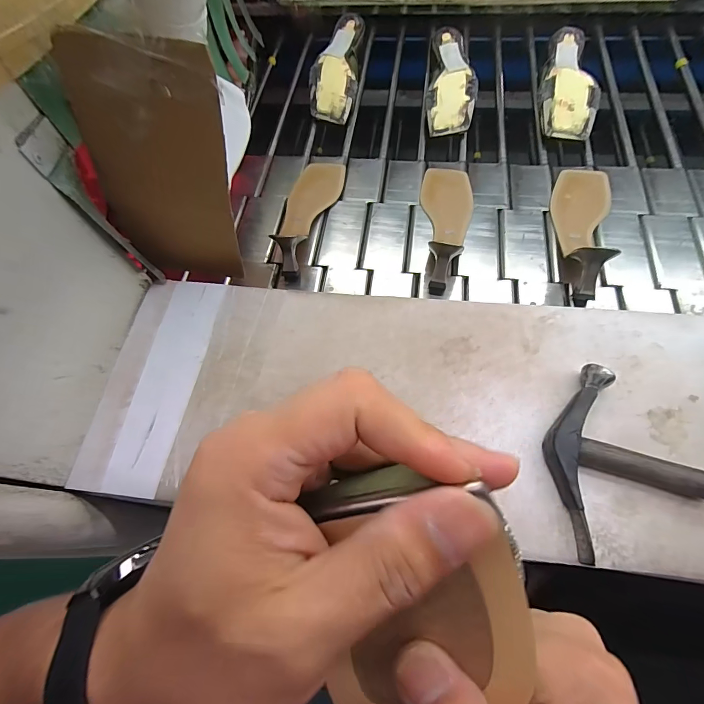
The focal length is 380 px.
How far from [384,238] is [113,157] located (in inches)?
12.95

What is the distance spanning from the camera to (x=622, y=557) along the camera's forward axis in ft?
1.020

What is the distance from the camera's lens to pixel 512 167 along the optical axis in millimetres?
587

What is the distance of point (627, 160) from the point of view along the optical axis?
583 mm

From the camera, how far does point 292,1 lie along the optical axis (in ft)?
2.508

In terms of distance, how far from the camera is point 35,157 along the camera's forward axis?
30.4 cm

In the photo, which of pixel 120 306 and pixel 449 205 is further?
pixel 449 205

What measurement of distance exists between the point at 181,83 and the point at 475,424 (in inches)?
15.73

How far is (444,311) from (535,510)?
0.701 ft

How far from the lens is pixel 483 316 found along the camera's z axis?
0.415m

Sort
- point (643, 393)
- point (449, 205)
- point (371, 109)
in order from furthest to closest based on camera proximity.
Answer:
point (371, 109) → point (449, 205) → point (643, 393)

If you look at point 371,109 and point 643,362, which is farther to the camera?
point 371,109

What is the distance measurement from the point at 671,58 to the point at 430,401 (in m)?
0.846

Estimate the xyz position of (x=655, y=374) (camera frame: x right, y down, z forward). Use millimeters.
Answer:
(301, 22, 373)

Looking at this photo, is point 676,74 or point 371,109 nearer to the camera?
point 676,74

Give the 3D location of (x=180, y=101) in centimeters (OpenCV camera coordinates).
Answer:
(-14.8, -21.7, 32.5)

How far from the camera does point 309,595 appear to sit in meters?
0.098

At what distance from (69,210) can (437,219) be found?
43.4 centimetres

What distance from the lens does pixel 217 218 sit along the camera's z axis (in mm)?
402

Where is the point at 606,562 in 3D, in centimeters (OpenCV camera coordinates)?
(21.1, 17.5, 31.2)

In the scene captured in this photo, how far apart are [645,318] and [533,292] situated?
124 mm

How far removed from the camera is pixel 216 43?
558 mm

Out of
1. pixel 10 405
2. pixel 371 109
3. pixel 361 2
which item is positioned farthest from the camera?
pixel 371 109
